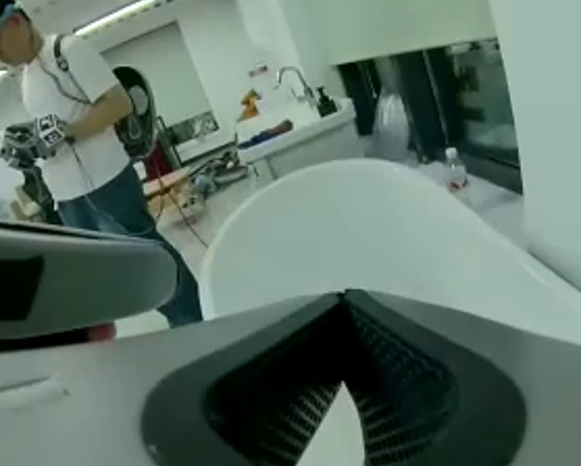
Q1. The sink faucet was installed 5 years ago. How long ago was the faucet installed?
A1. The faucet was installed 5 years ago.

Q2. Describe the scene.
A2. A smooth white tub-like basin sits in a bright room, seen past the dark, ribbed parts of a gripper. On the left, a person in a white T-shirt and jeans holds a device with cables, and behind are a sink with a curved faucet and some cluttered items. A clear bottle stands on a ledge to the right, near dark glass.

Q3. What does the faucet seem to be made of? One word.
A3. Metal

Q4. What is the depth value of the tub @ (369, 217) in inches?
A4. 40.8 inches

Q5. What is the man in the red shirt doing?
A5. His shirt is white; he's holding a device.

